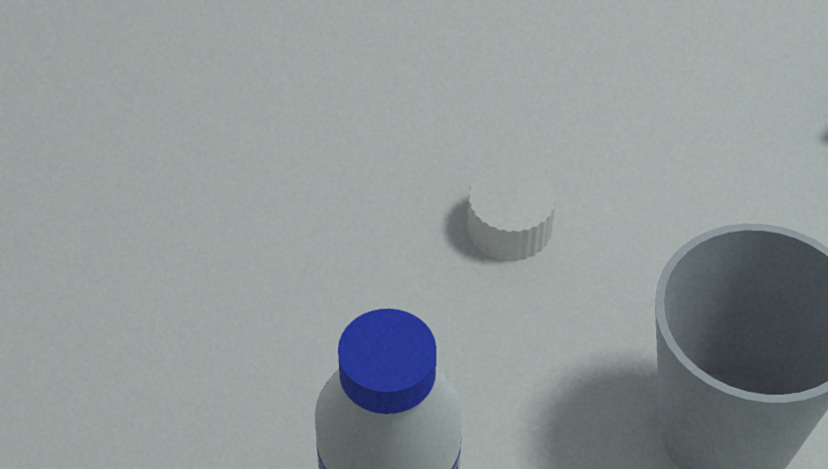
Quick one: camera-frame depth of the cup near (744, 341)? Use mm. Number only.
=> 649
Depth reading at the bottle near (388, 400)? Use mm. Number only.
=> 518
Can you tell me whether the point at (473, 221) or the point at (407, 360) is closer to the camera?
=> point at (407, 360)
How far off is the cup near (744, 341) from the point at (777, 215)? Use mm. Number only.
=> 85
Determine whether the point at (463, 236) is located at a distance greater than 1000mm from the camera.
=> no
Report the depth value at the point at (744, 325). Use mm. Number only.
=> 643
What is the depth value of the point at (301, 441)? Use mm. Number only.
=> 649
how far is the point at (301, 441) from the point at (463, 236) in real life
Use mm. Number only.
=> 114
